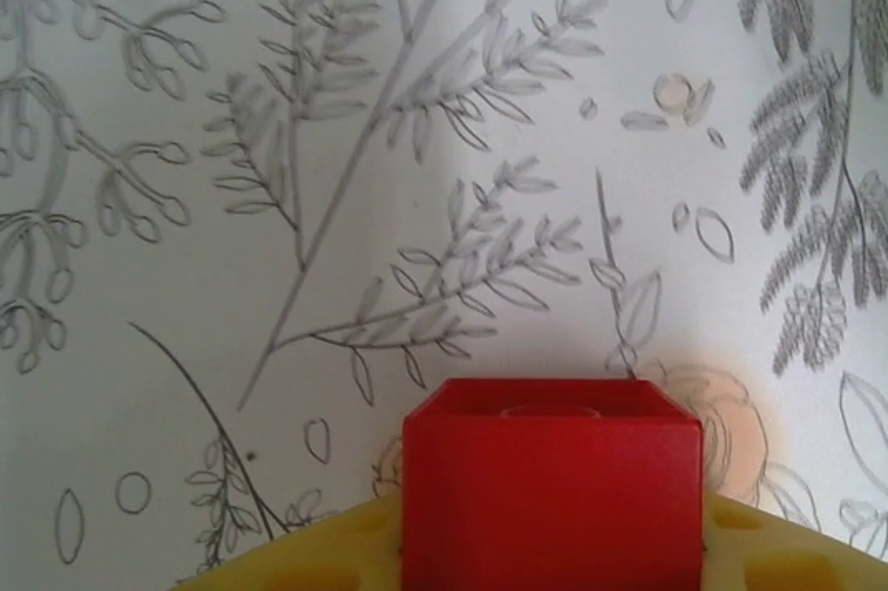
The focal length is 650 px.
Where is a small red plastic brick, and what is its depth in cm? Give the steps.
Pixel: (553, 545)
Endpoints: (404, 532), (701, 532)
Apparent size = 701 - 404 = 297 px
Physical size ≈ 3.0 cm
Distance = focal length × physical size / apparent size = 650 × 3.0 / 297 = 6.6 cm
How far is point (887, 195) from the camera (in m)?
0.103
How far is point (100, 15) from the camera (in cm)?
10.4
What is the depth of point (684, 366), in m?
0.102
